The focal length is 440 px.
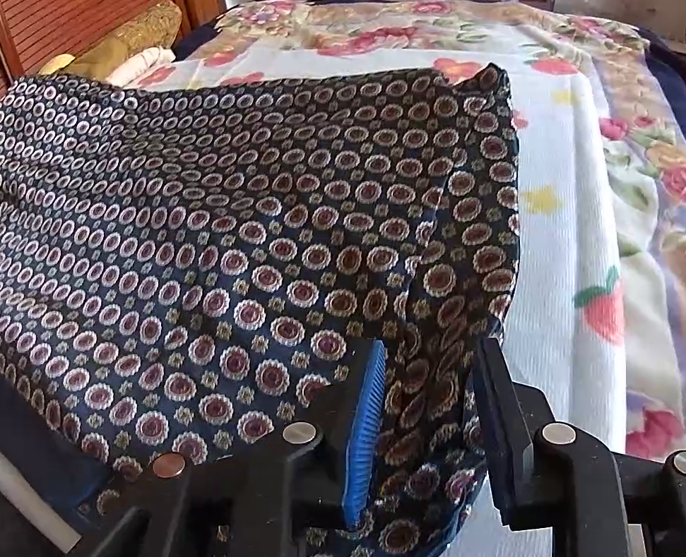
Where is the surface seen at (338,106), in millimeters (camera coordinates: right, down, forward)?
(-5, -105, 259)

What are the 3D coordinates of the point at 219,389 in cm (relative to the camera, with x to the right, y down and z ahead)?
(-5.0, 4.3, 16.7)

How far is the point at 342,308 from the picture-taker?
0.587ft

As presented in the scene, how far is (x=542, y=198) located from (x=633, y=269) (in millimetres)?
344

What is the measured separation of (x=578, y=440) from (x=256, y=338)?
5.15 inches

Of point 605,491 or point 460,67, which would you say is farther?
point 460,67

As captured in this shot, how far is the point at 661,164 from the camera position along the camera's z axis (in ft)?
1.950

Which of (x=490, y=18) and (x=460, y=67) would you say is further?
(x=490, y=18)

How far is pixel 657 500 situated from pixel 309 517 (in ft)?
0.205

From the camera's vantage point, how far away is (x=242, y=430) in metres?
0.157

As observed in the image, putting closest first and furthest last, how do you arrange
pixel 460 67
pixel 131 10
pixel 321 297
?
pixel 321 297
pixel 460 67
pixel 131 10

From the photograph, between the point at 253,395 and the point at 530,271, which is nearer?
the point at 253,395

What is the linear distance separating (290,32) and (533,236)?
1227mm

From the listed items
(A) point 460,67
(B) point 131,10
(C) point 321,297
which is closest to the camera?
(C) point 321,297

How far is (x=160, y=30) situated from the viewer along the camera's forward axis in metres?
0.487

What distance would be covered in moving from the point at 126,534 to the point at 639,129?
0.902 meters

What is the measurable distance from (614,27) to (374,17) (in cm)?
73.6

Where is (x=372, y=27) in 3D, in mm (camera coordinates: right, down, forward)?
(57, -700, 1106)

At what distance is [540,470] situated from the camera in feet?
0.227

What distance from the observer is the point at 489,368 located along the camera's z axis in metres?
0.097

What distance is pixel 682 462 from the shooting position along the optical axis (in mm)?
57

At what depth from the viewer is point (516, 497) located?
6.5 centimetres

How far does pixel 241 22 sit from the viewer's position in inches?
47.99
